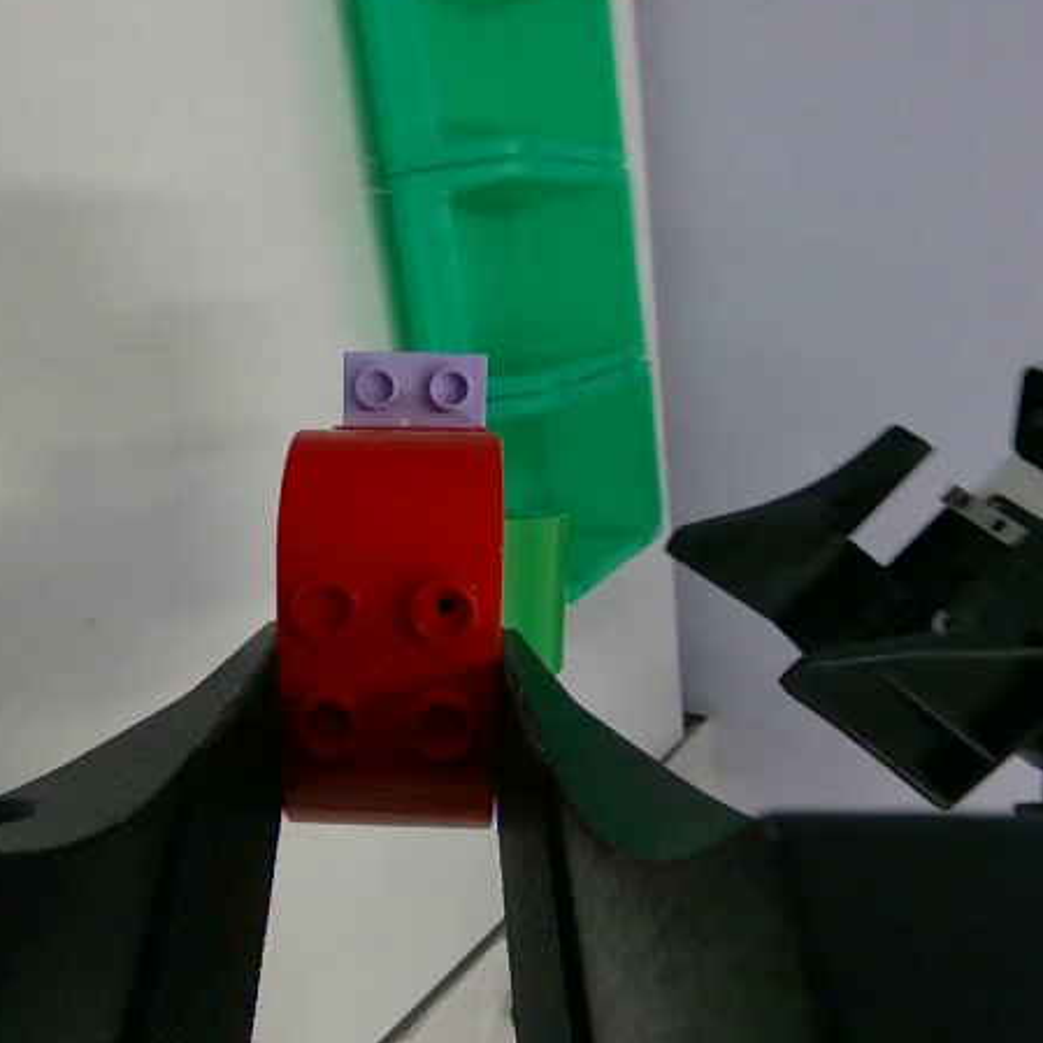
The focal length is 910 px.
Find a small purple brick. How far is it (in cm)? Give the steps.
Position in the image: (391, 386)
Opposite edges: (344, 390), (486, 390)
Apparent size = 486 − 344 = 142 px
Real size ≈ 3.1 cm
Depth = focal length × real size / apparent size = 910 × 3.1 / 142 = 19.9 cm
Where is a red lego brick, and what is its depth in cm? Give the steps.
Position in the image: (391, 512)
Opposite edges: (385, 820), (392, 430)
Apparent size = √((392 − 385)² + (820 − 430)²) = 390 px
Real size ≈ 5.8 cm
Depth = focal length × real size / apparent size = 910 × 5.8 / 390 = 13.5 cm
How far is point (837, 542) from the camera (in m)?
0.366
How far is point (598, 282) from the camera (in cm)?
59.6
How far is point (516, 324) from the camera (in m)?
0.612
